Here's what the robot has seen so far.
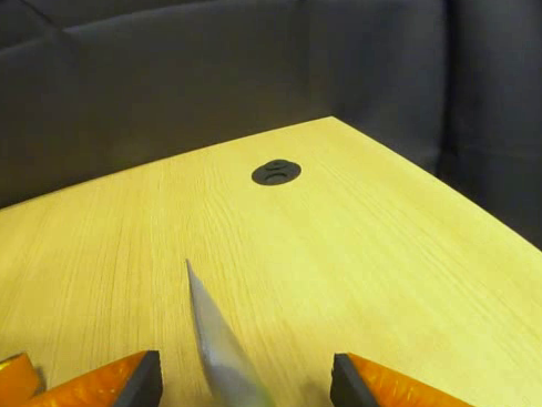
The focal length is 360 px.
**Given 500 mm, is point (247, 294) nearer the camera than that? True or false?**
True

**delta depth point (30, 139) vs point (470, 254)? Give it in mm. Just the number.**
152

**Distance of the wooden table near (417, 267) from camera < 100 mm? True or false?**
False

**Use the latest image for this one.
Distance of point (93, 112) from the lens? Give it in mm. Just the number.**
396

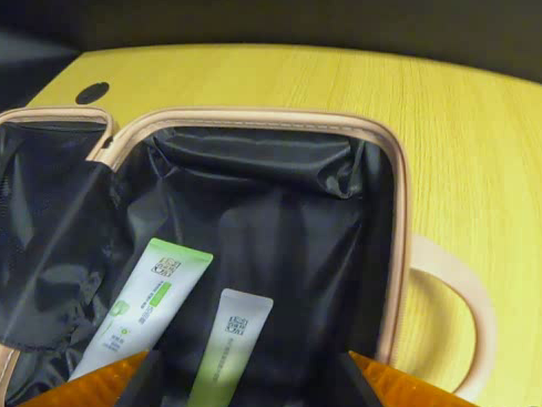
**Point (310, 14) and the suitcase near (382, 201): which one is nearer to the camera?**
suitcase near (382, 201)

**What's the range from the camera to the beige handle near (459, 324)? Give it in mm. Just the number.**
222

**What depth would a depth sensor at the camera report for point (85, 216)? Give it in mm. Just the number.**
237

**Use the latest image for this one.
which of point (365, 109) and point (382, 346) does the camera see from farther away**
point (365, 109)

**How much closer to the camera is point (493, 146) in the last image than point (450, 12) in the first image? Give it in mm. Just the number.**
143

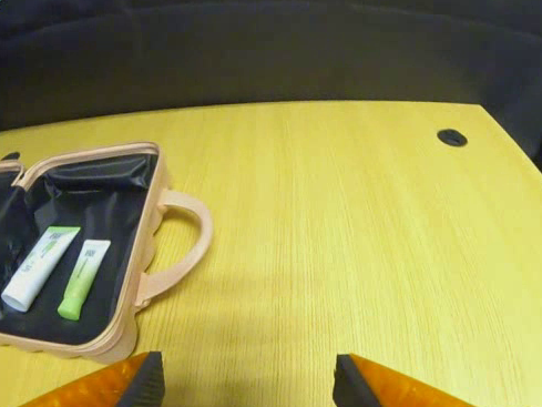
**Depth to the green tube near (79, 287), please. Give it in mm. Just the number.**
340

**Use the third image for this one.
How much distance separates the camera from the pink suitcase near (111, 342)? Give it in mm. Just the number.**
275

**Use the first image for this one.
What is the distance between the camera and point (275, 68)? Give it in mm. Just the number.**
448

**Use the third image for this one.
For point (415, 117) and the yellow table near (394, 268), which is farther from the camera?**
point (415, 117)

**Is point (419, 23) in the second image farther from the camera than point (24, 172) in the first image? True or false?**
False

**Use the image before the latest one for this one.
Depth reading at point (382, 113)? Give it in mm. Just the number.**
361

